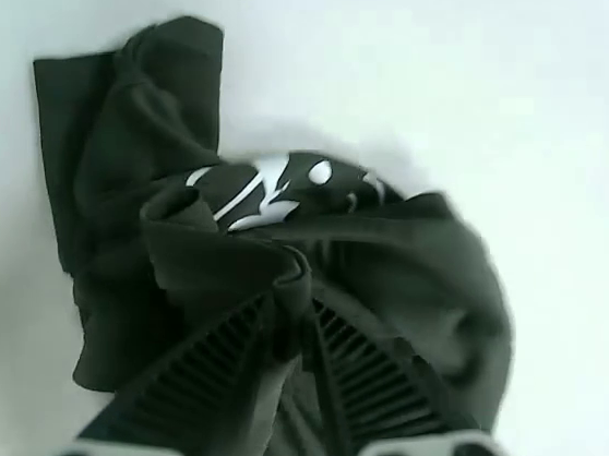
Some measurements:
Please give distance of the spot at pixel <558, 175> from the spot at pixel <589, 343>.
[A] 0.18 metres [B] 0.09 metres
B
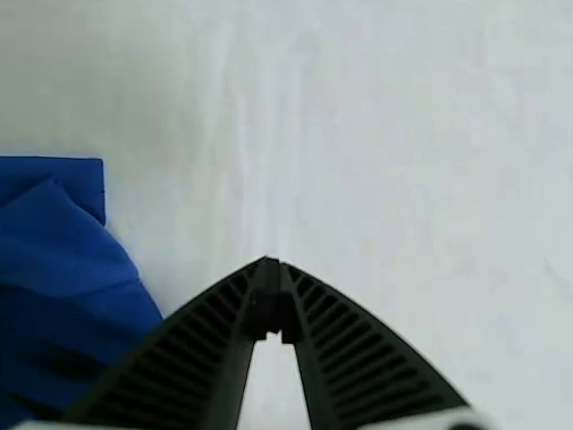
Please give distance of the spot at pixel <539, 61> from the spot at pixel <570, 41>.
0.01 metres
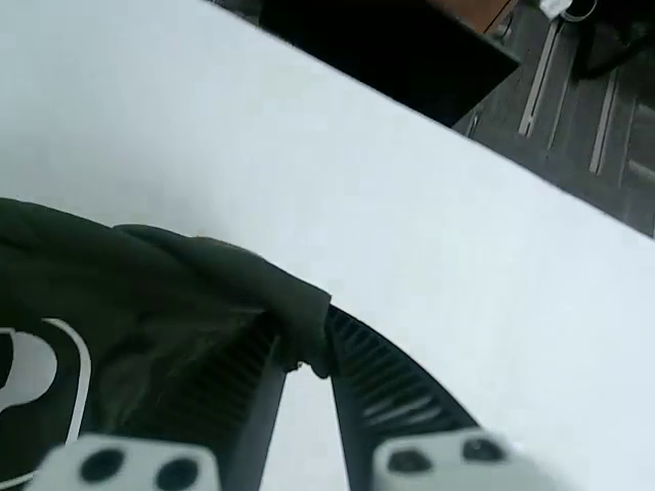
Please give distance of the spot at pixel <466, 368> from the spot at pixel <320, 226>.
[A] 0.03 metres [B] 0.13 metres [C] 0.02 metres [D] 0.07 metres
B
